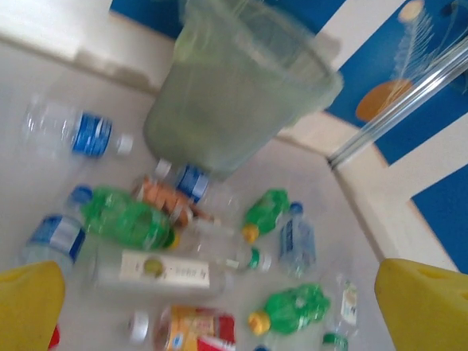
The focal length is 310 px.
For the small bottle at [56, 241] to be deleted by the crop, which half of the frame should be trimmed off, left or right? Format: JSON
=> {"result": "left"}
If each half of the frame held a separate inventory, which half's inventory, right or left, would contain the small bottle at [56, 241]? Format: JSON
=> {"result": "left"}
